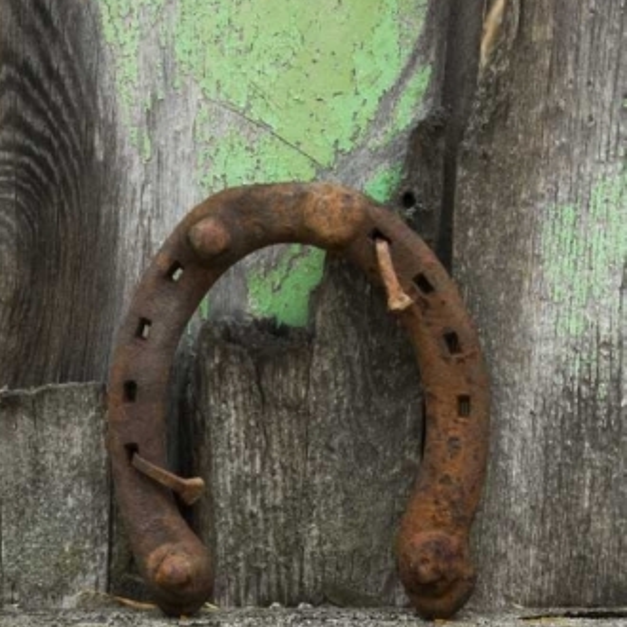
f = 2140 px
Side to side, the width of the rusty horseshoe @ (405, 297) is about 5.3in.
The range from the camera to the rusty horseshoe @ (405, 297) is 28.1in.
